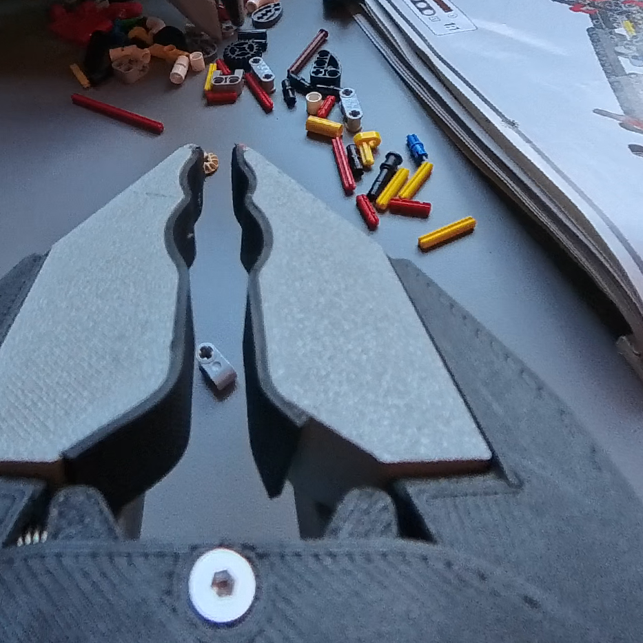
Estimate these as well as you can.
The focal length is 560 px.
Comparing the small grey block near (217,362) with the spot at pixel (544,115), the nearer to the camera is the small grey block near (217,362).
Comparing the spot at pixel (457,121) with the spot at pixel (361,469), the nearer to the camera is the spot at pixel (361,469).
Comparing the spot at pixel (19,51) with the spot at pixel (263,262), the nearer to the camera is the spot at pixel (263,262).
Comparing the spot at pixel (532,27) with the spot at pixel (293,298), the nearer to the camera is the spot at pixel (293,298).
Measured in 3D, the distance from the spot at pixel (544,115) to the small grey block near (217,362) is 16.0 centimetres.
